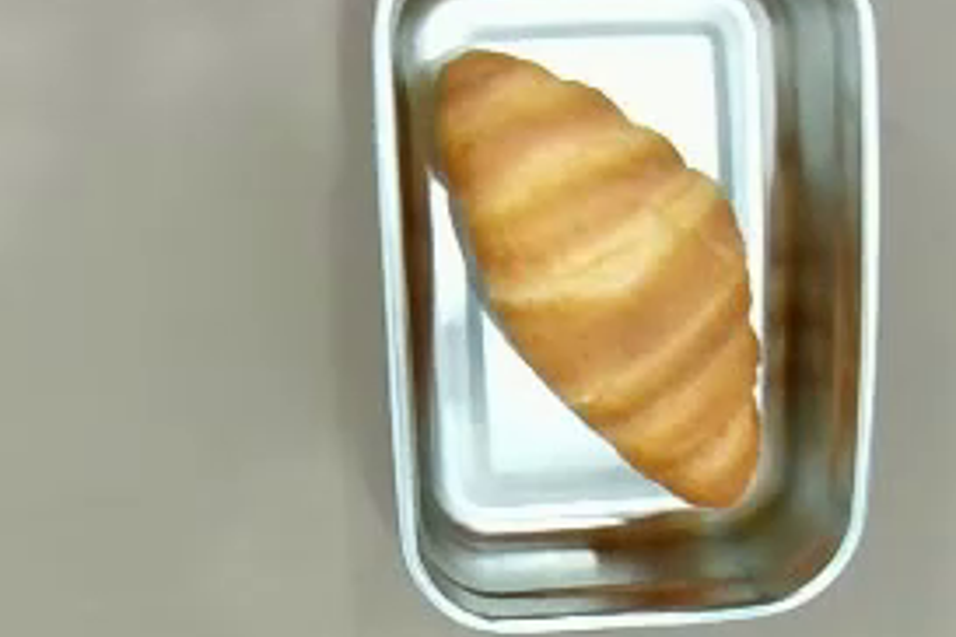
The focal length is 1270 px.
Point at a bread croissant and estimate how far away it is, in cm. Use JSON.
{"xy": [607, 246], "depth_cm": 31.2}
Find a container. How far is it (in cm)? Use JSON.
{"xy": [716, 22], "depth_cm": 33.7}
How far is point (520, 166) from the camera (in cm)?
31.6
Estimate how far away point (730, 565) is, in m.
0.369
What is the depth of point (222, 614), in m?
0.395
